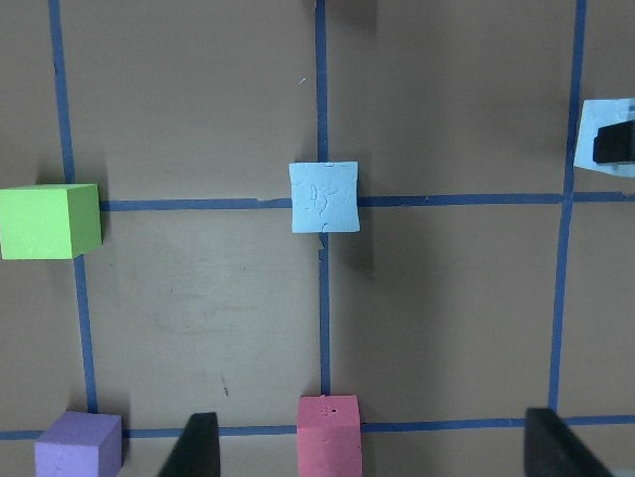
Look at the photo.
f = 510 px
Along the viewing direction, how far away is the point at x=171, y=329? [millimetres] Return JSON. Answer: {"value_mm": 526}
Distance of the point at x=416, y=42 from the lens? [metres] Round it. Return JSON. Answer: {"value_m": 0.46}
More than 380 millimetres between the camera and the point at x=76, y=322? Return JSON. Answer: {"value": true}
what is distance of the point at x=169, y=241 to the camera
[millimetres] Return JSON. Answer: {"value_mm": 504}
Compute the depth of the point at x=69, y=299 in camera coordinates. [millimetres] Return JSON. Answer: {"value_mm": 520}
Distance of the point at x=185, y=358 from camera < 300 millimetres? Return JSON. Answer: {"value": false}
